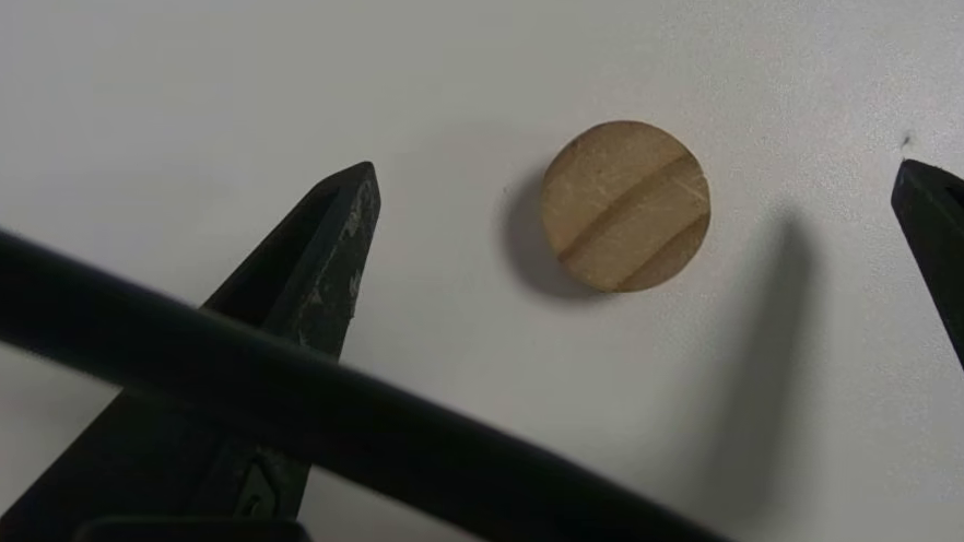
[request] To pick up the grooved wooden disc, how wide is it across?
[reply] roughly 3.2 cm
[request] Tell me the distance between the camera and the grooved wooden disc.
[reply] I'd estimate 12.9 cm.
